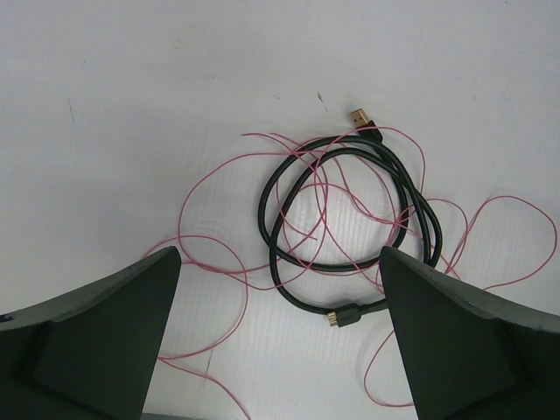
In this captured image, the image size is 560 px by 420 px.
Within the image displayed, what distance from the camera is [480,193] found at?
28.9 centimetres

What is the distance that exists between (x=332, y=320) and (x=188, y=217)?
0.142 metres

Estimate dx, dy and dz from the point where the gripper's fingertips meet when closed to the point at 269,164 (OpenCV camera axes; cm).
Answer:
(0.1, -5.9, 12.0)

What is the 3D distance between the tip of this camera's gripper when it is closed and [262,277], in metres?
0.130

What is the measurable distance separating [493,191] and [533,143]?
2.23 inches

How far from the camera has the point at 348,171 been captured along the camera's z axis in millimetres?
276

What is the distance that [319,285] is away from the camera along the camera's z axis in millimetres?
281

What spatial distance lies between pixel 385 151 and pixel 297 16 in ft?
0.414

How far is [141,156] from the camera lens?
0.848 ft

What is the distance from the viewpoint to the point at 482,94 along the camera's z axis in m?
0.283

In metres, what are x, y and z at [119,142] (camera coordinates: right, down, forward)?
(-0.112, -0.057, 0.256)

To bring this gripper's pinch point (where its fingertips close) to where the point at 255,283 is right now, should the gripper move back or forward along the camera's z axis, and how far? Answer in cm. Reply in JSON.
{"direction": "forward", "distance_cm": 12.6}

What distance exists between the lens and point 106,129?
0.255 metres

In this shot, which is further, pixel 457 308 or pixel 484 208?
pixel 484 208

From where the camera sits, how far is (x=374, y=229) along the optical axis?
0.282 m

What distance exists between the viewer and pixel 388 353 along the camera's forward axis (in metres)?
0.293

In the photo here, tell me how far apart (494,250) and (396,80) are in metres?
0.172

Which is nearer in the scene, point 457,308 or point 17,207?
point 457,308

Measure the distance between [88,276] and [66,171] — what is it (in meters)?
0.080

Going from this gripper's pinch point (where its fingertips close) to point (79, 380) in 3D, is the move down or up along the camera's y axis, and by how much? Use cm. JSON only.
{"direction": "down", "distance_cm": 2.0}

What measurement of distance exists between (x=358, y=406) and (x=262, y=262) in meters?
0.155

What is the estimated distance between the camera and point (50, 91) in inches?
9.78

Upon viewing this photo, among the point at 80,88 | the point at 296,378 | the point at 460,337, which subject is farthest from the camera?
the point at 296,378

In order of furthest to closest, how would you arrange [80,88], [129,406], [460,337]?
[80,88]
[129,406]
[460,337]

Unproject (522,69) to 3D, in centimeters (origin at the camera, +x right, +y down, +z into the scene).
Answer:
(21.9, -12.8, 28.4)

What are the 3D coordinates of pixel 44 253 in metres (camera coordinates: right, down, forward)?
(-0.168, 0.026, 0.257)
